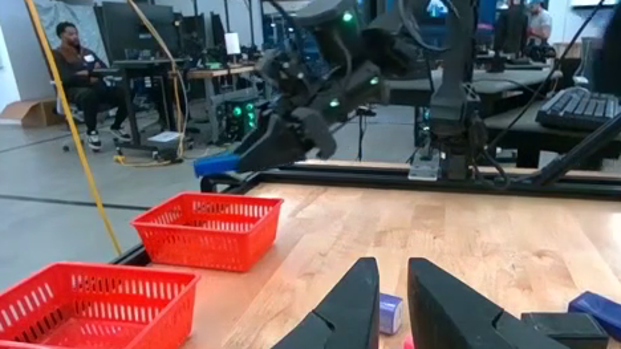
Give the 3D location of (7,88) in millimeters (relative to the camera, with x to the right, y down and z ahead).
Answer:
(-3378, -956, 5174)

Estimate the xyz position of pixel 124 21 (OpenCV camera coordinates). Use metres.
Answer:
(-1.533, -1.260, 3.775)

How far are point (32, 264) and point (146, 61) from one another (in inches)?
79.10

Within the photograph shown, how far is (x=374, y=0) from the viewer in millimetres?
1079

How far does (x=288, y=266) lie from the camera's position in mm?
510

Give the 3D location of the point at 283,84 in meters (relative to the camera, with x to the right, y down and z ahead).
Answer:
(-0.029, -0.100, 0.489)

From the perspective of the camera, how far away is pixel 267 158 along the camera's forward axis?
48.7 centimetres

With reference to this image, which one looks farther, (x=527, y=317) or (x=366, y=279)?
(x=527, y=317)

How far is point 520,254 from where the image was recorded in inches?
19.64

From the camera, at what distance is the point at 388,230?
59.0 cm

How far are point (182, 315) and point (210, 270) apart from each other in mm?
137

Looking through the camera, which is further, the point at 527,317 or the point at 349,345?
the point at 527,317

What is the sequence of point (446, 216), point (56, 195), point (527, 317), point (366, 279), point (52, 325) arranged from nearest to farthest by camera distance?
point (366, 279) < point (527, 317) < point (52, 325) < point (446, 216) < point (56, 195)

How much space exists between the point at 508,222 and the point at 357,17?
13.87 inches

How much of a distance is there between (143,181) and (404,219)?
10.715ft

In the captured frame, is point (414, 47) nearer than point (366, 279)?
No

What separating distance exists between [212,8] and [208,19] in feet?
1.070

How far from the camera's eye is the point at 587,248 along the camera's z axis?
0.503m

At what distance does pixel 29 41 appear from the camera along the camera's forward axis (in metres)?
5.248

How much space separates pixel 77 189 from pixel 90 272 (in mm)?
3458

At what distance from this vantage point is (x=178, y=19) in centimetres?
406.7

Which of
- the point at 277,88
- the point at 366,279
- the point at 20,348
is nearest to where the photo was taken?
the point at 366,279

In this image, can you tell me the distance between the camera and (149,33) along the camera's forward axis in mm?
3927
